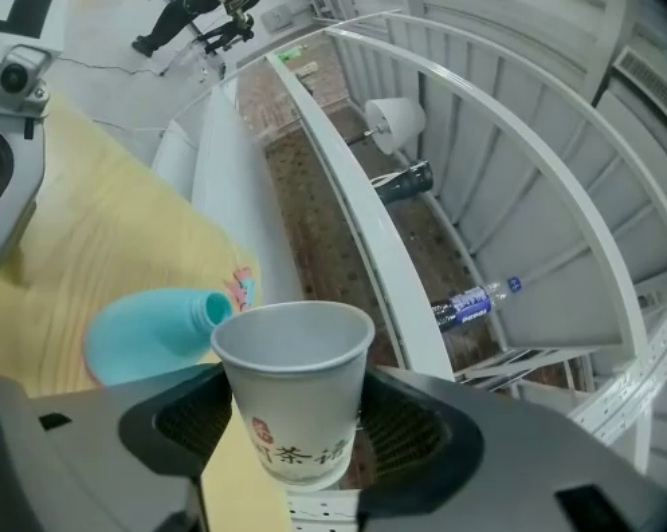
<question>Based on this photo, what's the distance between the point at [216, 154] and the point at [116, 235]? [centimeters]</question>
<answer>73 centimeters</answer>
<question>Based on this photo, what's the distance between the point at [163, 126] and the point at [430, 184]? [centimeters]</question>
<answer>188 centimeters</answer>
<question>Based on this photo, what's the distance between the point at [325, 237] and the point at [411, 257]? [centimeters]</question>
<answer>45 centimeters</answer>
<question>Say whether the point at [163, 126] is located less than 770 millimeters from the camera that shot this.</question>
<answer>No</answer>
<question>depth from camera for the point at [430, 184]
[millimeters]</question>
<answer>497 millimeters</answer>
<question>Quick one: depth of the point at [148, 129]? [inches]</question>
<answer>39 inches</answer>
